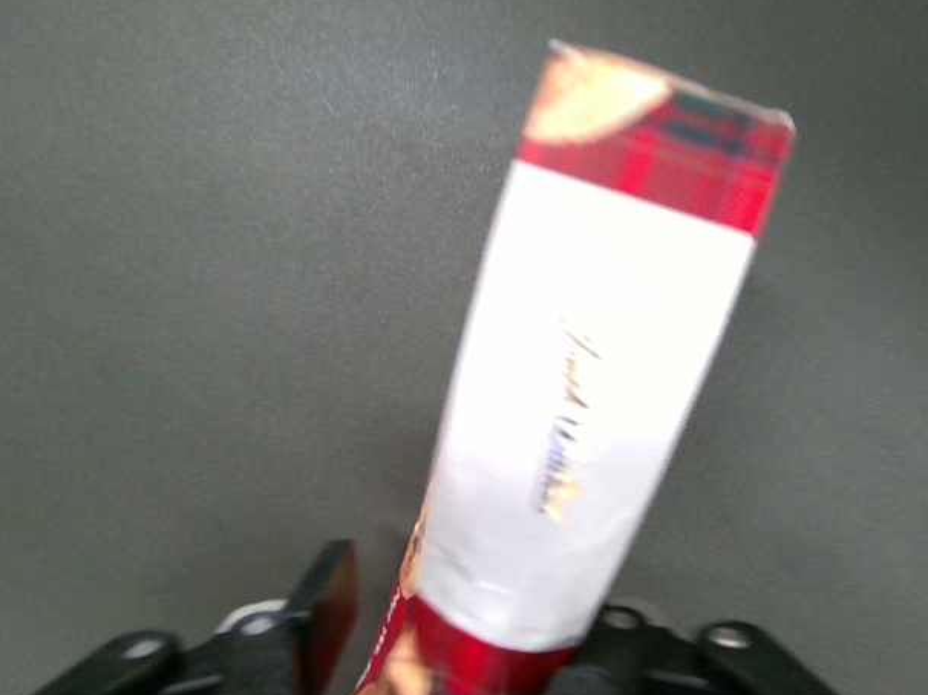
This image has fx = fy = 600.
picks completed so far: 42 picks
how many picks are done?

42 picks

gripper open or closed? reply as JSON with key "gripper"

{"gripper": "open"}

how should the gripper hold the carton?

Lightly, across its narrow width, without crushing it.

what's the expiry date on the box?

Can't tell, no expiry date is visible in this photo.

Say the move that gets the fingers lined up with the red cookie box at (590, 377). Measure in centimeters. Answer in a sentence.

That's 2.7 centimetres right and 6.2 centimetres up.

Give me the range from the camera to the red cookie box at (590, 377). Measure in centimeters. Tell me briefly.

About 9.2 centimetres from the camera.

